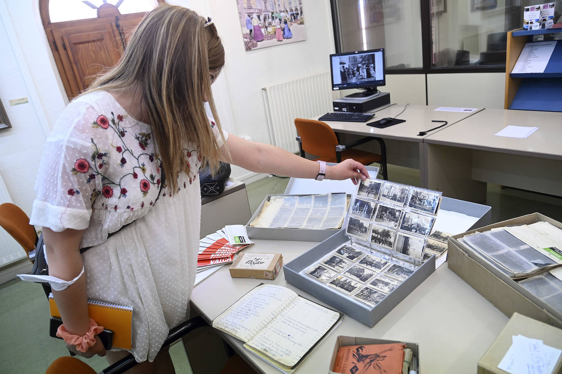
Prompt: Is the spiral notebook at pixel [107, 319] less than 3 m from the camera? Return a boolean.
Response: true

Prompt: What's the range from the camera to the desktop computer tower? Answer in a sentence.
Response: That's 3.14 m.

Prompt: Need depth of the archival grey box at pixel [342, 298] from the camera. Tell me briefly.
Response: Depth: 1.13 m.

